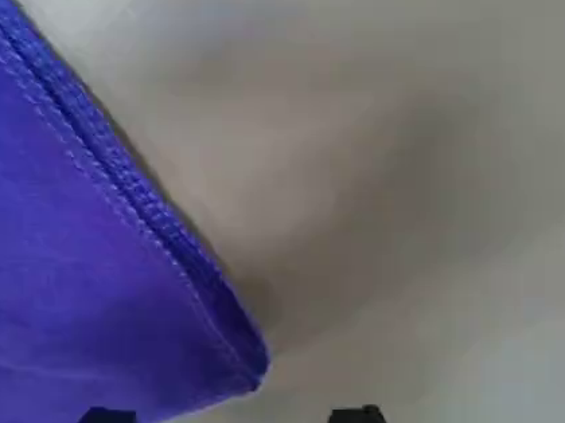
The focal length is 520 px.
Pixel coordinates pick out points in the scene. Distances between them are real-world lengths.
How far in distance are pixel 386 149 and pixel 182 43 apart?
0.06m

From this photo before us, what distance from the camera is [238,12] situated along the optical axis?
0.450ft

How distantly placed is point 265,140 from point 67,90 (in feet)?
0.18

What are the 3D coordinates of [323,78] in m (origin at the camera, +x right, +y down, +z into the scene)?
(0.011, -0.036, 0.145)

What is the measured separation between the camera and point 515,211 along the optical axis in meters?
0.17

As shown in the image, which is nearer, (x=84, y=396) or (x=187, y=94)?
(x=187, y=94)

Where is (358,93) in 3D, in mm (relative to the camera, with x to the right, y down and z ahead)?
(21, -32, 147)

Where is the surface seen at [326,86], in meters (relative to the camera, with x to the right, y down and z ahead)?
(0.012, -0.034, 0.146)

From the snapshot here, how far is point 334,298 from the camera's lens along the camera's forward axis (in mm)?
175

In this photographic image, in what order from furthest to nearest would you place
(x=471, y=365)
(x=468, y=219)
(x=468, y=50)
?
(x=471, y=365) → (x=468, y=219) → (x=468, y=50)

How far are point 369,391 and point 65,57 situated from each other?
0.15 metres

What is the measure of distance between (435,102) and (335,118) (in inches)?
1.10

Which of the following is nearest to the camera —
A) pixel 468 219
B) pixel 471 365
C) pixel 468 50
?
pixel 468 50

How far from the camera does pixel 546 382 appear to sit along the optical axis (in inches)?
7.69

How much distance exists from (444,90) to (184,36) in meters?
0.07

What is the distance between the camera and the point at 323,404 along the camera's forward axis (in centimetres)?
19.5

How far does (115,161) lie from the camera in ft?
0.48

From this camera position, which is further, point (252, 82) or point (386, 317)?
point (386, 317)

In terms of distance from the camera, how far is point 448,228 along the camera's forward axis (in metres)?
0.17

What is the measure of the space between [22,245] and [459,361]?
15.6 cm

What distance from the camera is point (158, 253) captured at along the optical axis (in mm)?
161

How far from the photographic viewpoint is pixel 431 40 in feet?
0.47

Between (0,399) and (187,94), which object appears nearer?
(187,94)
